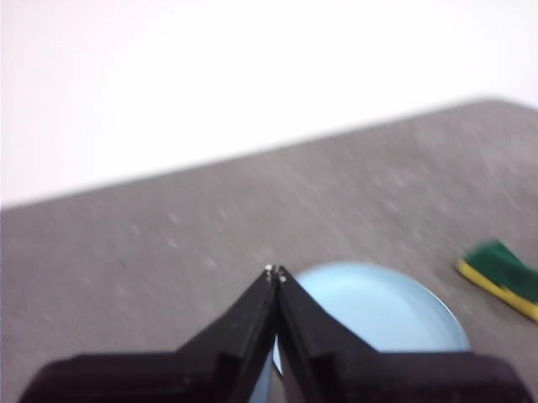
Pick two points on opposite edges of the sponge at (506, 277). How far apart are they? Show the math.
Actual size ~ 5.3 cm
Endpoints: (495, 295), (518, 259)
Apparent size = sqrt((518 - 495)**2 + (295 - 259)**2) = 43 px
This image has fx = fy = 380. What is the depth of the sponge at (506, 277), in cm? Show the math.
Depth = focal length * actual size / apparent size = 380 * 5.3 / 43 = 46.8 cm
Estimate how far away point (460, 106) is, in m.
1.058
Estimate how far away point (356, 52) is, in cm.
85.6
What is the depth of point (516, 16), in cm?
98.5
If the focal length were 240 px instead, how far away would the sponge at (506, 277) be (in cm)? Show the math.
Depth = focal length * actual size / apparent size = 240 * 5.3 / 43 = 29.6 cm
